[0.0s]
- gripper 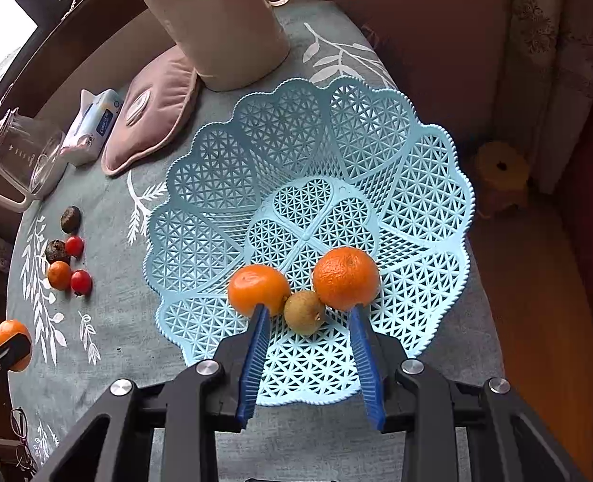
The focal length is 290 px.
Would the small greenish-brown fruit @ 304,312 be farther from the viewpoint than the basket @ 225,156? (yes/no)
no
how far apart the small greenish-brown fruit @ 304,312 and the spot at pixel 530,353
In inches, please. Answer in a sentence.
The Euclidean distance from the small greenish-brown fruit @ 304,312 to the spot at pixel 530,353 measures 34.2 inches.
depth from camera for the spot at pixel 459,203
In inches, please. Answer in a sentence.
The camera is separated from the spot at pixel 459,203 by 5.6 inches.
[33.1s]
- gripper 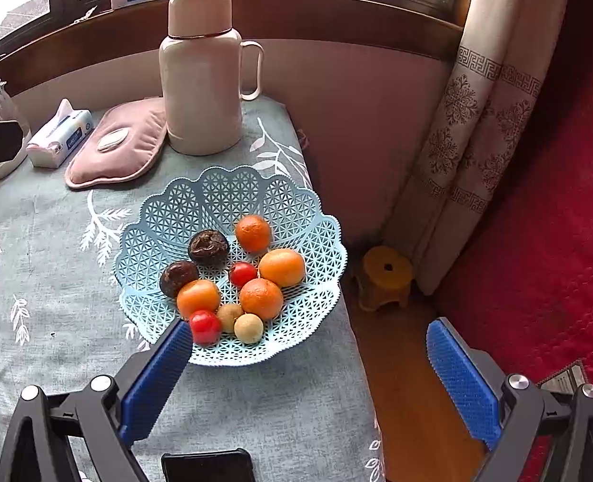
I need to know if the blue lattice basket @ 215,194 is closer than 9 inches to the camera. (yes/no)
no
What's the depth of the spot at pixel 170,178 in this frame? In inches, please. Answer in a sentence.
The image puts the spot at pixel 170,178 at a depth of 14.8 inches.
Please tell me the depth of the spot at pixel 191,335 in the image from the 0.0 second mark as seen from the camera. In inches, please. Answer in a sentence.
The spot at pixel 191,335 in the image from the 0.0 second mark sits 6.8 inches from the camera.
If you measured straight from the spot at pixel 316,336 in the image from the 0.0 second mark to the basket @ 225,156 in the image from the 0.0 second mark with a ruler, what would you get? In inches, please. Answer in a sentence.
The straight-line distance between the spot at pixel 316,336 in the image from the 0.0 second mark and the basket @ 225,156 in the image from the 0.0 second mark is 6.2 inches.
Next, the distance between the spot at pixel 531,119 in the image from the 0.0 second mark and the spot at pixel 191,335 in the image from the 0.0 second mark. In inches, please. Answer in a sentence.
The distance separating the spot at pixel 531,119 in the image from the 0.0 second mark and the spot at pixel 191,335 in the image from the 0.0 second mark is roughly 35.8 inches.
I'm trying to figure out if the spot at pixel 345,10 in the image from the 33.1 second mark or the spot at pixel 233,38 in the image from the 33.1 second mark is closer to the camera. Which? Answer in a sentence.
Weighing the spot at pixel 345,10 in the image from the 33.1 second mark against the spot at pixel 233,38 in the image from the 33.1 second mark for camera distance, the nearer is the spot at pixel 233,38 in the image from the 33.1 second mark.
